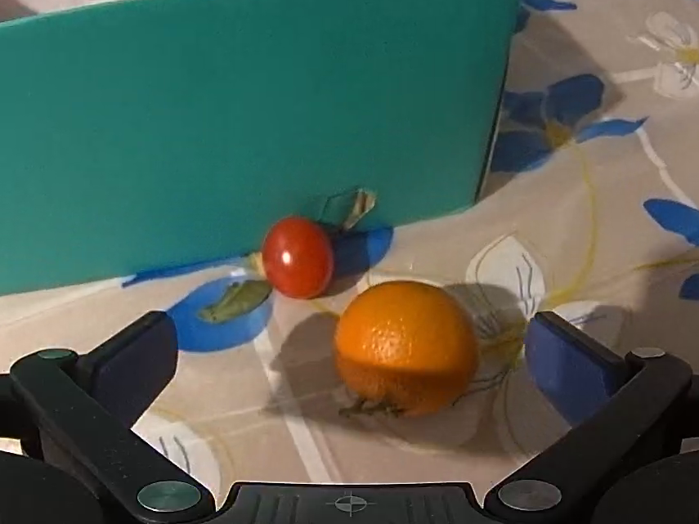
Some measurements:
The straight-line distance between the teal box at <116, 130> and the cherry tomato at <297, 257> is 0.07 metres.
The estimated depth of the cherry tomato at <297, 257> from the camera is 0.20 metres.
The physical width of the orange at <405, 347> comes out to 0.04 metres.
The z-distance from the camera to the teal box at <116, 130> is 0.17 metres.
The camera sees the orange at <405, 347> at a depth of 0.16 metres.
